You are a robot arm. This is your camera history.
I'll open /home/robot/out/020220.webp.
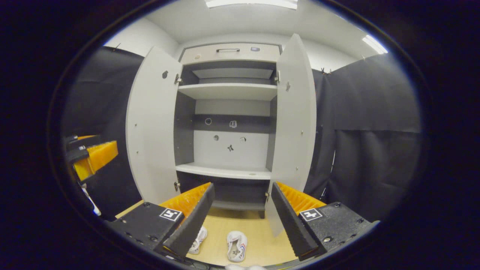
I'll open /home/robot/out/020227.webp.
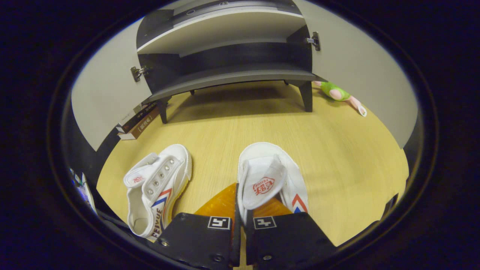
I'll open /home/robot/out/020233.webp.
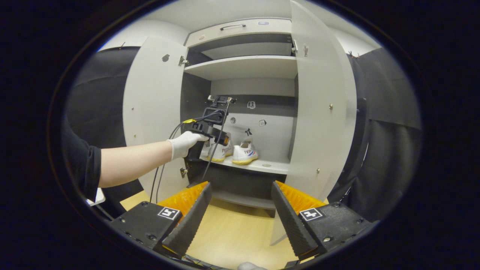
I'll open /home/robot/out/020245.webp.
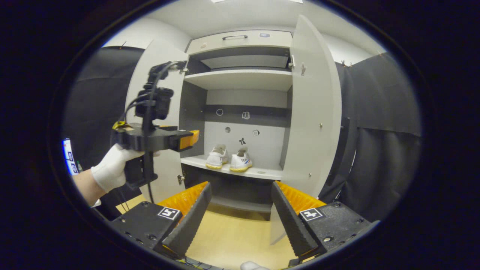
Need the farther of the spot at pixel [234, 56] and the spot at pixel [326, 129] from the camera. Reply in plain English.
The spot at pixel [234, 56] is further.
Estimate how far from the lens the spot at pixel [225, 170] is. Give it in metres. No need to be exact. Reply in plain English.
About 0.48 metres.
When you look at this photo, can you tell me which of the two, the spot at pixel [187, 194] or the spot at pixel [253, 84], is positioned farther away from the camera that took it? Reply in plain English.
The spot at pixel [253, 84] is farther.
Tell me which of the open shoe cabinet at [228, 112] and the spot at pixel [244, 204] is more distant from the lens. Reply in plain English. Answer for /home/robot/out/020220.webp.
That's the open shoe cabinet at [228, 112].
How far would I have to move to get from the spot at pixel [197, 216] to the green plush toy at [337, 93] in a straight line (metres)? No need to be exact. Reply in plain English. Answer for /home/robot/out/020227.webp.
Straight line: 0.48 metres.
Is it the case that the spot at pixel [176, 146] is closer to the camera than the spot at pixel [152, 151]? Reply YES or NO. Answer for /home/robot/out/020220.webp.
NO
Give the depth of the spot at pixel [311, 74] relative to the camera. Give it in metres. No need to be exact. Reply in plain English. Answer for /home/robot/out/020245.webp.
Depth: 0.19 metres.
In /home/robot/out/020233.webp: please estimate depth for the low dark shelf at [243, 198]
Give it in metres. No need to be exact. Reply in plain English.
About 0.48 metres from the camera.
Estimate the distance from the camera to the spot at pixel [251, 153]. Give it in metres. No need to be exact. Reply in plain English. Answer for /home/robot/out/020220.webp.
Roughly 0.77 metres from the viewpoint.
